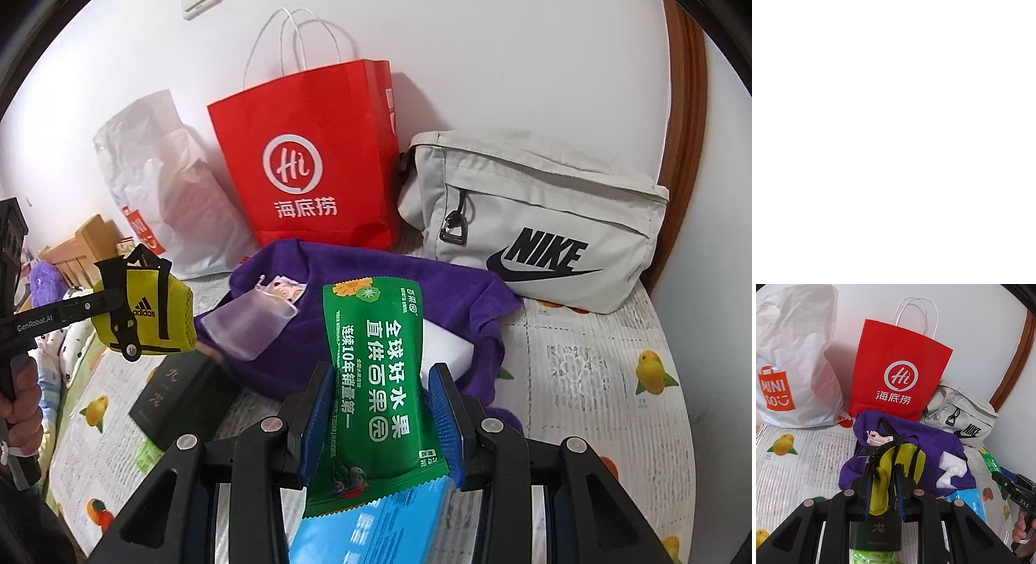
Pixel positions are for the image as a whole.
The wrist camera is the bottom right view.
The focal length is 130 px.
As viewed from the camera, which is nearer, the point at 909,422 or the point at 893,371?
the point at 893,371

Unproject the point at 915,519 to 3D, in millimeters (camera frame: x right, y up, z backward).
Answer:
(12, -54, -61)

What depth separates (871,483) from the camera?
0.299 feet

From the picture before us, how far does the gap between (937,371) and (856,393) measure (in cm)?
21.9

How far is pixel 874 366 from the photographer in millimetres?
281

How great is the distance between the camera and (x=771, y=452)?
0.197 m

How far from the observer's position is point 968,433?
0.434 metres

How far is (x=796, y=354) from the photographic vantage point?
5.76 inches

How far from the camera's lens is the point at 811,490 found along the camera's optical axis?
0.192 m

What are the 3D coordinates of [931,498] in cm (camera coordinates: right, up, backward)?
(2.2, -4.3, -6.8)

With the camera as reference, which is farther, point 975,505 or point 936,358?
point 936,358

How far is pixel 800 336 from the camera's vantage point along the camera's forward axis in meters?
0.133

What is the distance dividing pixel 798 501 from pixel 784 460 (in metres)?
0.101

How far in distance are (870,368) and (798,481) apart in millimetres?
291

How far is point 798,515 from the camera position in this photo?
43mm

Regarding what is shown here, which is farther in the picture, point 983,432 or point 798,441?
point 983,432

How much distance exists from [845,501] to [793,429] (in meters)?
0.313

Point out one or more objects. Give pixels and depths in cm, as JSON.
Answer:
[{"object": "red paper bag", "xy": [898, 370], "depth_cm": 29.8}, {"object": "green packet", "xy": [992, 463], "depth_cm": 48.0}, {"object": "white block", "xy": [950, 463], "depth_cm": 32.4}, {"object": "fruit-print table cover", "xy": [788, 467], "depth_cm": 20.0}, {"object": "white Miniso bag", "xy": [795, 370], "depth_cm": 15.9}, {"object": "purple cloth", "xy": [937, 443], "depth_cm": 41.1}]
